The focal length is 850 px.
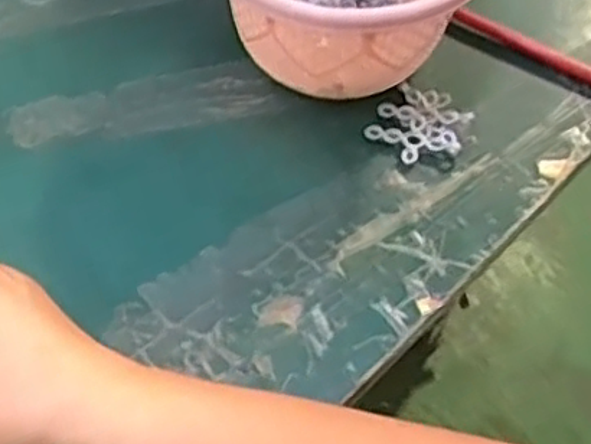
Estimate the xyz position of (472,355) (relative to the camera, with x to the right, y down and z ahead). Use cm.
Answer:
(22.9, 17.4, 116.4)

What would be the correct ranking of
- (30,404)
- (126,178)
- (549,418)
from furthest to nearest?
(549,418)
(126,178)
(30,404)

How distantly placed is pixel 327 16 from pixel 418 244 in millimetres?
118

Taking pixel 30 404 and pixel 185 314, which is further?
pixel 185 314

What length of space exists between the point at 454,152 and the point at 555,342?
823 millimetres

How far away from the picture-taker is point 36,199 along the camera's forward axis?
1.426 ft

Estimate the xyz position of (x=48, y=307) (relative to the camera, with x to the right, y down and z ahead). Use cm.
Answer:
(-9.9, 3.5, 33.6)

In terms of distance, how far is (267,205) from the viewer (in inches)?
17.21

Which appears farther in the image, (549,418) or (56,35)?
(549,418)

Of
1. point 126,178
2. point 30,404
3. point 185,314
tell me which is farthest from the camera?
point 126,178

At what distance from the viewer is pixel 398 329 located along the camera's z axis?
1.314ft

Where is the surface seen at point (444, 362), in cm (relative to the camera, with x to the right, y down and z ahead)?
(19.3, 18.3, 115.9)

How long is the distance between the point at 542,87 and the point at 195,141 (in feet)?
0.648

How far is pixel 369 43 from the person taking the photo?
1.370 feet

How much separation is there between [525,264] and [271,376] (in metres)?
0.918

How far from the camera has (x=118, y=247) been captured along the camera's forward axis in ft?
1.377

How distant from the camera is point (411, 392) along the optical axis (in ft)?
3.758

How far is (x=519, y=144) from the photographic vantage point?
0.458 meters

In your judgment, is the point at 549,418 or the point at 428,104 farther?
the point at 549,418

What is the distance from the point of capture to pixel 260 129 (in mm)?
466

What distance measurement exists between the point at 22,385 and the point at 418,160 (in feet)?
0.787

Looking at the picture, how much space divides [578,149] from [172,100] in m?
0.218

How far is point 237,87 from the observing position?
483 mm
